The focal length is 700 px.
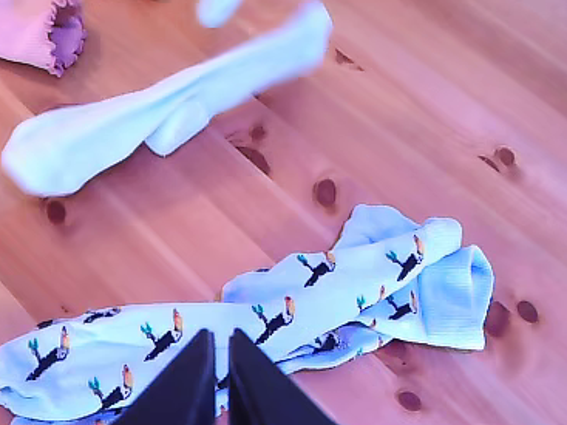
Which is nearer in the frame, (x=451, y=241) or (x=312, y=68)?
(x=451, y=241)

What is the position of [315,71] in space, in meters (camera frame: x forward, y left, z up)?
(0.556, -0.025, 0.111)

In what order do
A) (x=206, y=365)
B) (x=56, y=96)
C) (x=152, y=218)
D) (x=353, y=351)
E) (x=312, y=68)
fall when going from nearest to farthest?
(x=206, y=365) < (x=353, y=351) < (x=152, y=218) < (x=56, y=96) < (x=312, y=68)

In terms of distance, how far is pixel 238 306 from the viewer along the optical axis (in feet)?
1.261

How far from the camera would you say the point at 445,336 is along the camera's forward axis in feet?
1.427

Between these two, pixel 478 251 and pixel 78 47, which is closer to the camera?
pixel 478 251

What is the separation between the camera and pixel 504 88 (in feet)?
1.933

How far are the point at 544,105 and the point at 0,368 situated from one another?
0.457 m

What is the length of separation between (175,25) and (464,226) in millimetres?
269

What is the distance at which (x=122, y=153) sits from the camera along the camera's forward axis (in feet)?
1.473

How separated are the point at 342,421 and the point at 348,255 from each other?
94mm

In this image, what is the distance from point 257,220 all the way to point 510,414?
192 mm

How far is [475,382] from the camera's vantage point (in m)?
0.438

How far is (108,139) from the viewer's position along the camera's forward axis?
0.435 m

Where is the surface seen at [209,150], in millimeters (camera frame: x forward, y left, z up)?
(491, 52, 44)

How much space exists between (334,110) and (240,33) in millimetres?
102

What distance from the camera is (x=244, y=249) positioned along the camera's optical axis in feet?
1.487

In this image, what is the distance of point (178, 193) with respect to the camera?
18.33 inches

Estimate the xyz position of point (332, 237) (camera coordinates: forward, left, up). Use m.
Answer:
(0.474, -0.033, -0.017)

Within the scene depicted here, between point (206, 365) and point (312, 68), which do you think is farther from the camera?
point (312, 68)

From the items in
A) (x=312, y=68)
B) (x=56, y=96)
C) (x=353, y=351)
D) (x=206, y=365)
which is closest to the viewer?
(x=206, y=365)

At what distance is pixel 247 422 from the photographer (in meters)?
0.099

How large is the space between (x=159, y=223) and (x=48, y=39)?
16.0 centimetres
